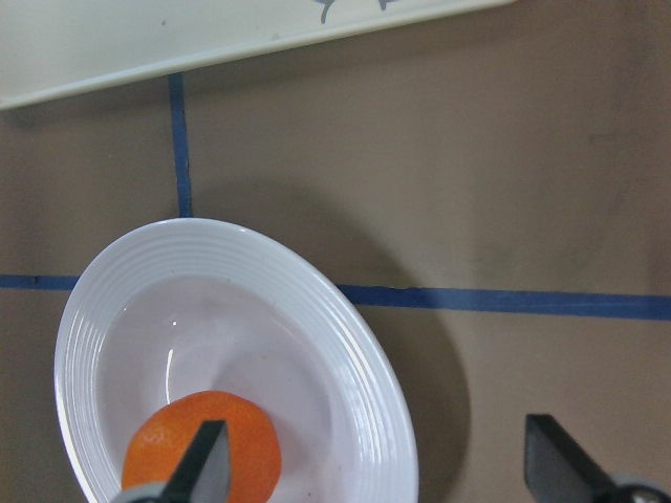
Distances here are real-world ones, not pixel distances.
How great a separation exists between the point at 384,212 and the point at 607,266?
0.097m

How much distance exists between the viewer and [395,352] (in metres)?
0.239

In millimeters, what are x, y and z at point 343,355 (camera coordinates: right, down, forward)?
(3, 46, 217)

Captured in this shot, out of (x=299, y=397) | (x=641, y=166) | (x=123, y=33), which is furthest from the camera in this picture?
(x=123, y=33)

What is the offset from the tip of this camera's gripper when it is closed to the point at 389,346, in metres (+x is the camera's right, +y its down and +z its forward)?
(0.014, -0.011, 0.080)

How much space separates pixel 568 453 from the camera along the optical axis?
12.0 cm

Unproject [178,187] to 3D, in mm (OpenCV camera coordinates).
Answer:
(-91, -37, 281)

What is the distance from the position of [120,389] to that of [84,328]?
42 millimetres

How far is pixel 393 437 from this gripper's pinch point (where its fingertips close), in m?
0.057

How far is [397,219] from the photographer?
23.0 cm

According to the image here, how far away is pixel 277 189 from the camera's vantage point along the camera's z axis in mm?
254

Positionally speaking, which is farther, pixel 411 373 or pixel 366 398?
pixel 411 373

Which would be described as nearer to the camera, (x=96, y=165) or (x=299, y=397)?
(x=299, y=397)

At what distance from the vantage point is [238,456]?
0.227m

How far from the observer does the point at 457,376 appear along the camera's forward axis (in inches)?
8.98

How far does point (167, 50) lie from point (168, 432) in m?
0.199

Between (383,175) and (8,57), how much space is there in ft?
0.889

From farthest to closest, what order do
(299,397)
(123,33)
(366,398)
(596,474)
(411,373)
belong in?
(123,33)
(299,397)
(411,373)
(366,398)
(596,474)

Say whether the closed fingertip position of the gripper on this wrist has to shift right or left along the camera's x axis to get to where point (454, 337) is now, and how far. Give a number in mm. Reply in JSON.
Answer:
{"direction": "right", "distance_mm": 42}

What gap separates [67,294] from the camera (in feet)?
1.093

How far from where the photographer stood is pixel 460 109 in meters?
0.212

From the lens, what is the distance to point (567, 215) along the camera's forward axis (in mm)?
201

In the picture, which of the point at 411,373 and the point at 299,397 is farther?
the point at 299,397

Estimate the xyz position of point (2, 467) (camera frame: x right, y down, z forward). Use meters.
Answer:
(-0.275, 0.178, 0.396)

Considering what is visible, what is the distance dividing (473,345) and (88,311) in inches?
8.33

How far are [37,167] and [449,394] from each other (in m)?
0.300

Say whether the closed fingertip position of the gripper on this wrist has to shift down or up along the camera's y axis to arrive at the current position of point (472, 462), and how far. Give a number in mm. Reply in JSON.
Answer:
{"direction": "down", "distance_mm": 42}
